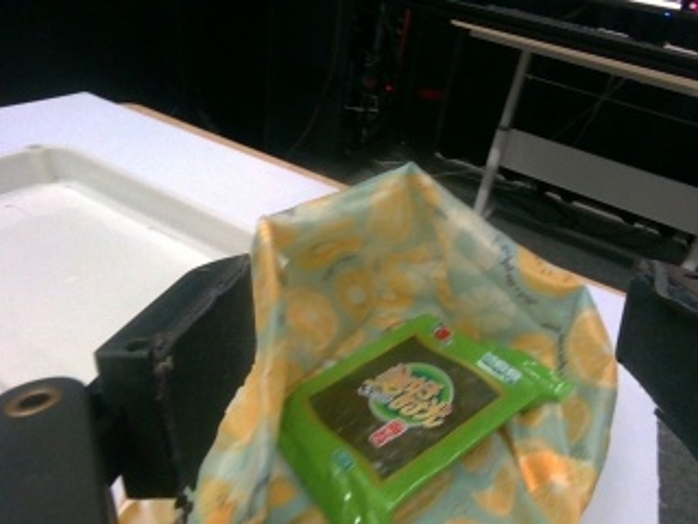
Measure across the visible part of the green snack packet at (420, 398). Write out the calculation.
Physical span: about 14.3 cm
Edge pixels: (304, 481), (494, 346)
Apparent span = sqrt((494 - 304)^2 + (481 - 346)^2) = 233 px
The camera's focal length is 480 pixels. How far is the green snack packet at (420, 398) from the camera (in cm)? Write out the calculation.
Distance = focal length * physical span / apparent span = 480 * 14.3 / 233 = 29.5 cm
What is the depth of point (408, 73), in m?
2.088
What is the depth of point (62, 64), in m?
1.202
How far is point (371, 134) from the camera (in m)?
2.185
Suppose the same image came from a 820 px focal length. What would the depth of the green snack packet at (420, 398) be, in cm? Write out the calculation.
Distance = focal length * physical span / apparent span = 820 * 14.3 / 233 = 50.3 cm
